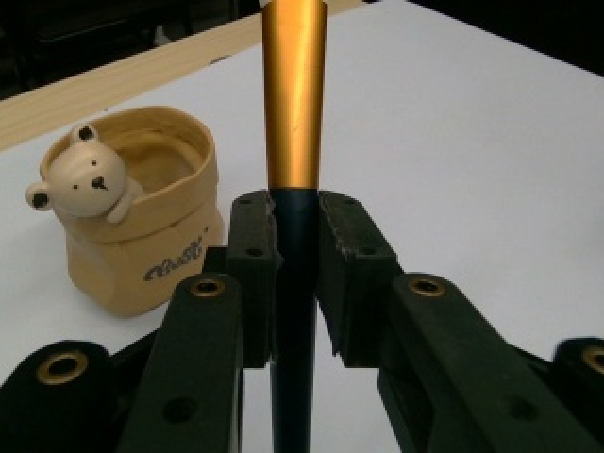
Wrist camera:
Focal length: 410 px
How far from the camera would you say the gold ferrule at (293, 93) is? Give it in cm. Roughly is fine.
9 centimetres
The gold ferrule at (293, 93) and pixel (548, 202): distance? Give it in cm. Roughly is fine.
27 centimetres
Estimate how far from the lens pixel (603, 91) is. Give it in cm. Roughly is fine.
41 centimetres
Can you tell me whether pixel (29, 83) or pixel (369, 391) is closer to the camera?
Pixel (369, 391)
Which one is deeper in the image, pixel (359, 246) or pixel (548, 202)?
Pixel (548, 202)
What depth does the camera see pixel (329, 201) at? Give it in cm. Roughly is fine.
10 centimetres
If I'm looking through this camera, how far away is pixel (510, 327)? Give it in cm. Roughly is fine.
23 centimetres
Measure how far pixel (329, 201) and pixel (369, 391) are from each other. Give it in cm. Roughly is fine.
14 centimetres
